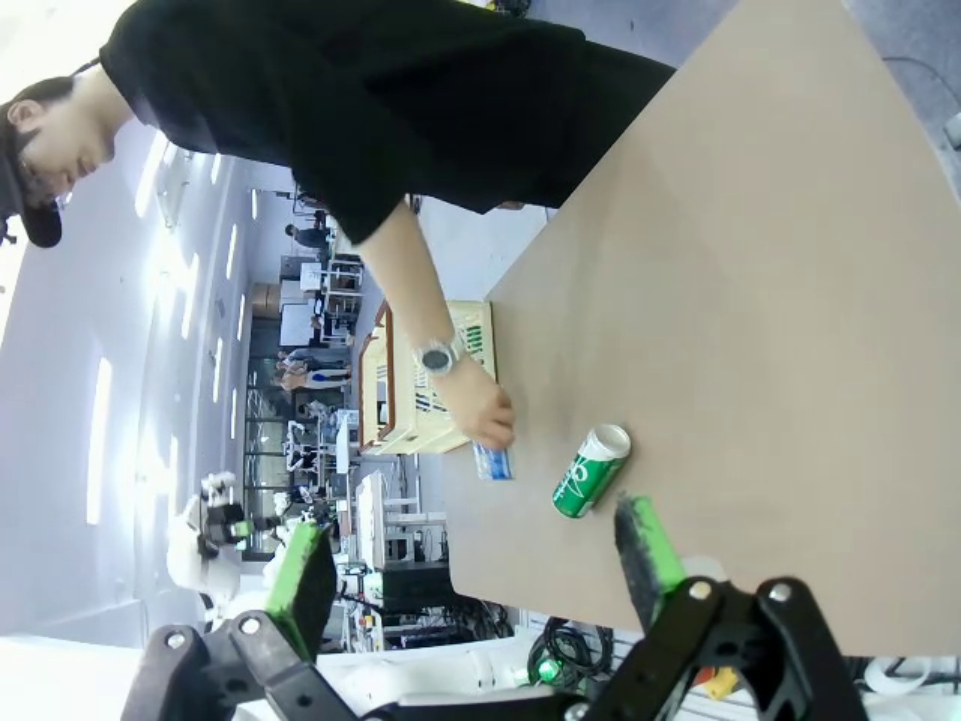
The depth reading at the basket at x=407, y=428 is 92.6 centimeters.
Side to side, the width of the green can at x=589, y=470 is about 5.1 centimeters.
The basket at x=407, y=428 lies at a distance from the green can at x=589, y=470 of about 40.5 centimeters.
